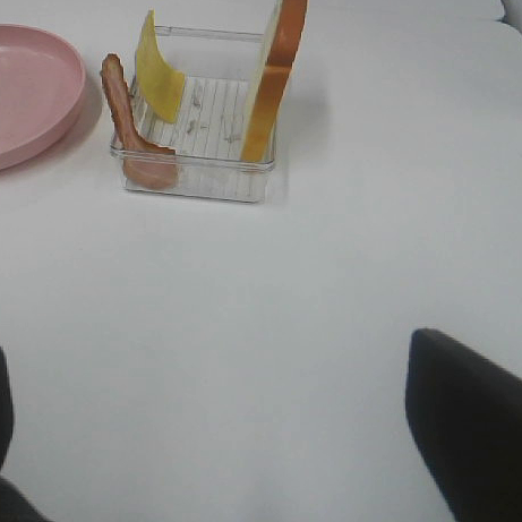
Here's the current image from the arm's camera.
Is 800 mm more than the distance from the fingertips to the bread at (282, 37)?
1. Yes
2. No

1.

